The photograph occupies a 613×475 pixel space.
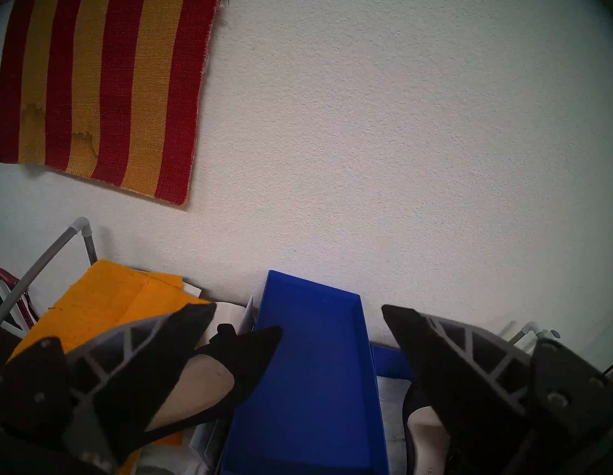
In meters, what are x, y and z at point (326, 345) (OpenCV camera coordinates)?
(0.031, 0.166, 0.394)

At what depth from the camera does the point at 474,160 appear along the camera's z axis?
0.34 metres

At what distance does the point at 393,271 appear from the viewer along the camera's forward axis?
0.45 metres

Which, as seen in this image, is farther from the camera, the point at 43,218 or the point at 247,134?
the point at 43,218

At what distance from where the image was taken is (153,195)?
0.35 m

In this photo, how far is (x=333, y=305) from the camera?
47.0 centimetres

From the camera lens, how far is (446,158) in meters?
0.34

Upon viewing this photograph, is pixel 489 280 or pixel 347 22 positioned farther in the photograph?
pixel 489 280

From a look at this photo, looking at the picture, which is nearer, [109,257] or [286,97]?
[286,97]

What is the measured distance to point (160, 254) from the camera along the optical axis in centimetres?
44.3

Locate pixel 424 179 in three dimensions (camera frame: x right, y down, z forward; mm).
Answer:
(164, -80, 355)

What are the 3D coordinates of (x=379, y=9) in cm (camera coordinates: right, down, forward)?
(7.9, -24.4, 24.5)

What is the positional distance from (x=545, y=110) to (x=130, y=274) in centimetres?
61.7

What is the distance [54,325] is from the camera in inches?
9.46

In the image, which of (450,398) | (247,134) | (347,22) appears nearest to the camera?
(450,398)

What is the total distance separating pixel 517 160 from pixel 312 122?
0.29m

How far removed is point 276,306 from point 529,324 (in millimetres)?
520

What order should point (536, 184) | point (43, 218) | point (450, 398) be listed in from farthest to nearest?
point (43, 218) → point (536, 184) → point (450, 398)

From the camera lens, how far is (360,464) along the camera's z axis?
0.26 m

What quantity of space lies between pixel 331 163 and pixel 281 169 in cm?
6.7

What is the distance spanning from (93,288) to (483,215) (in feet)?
1.85

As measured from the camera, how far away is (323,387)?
33.5cm

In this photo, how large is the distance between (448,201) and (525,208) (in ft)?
0.45
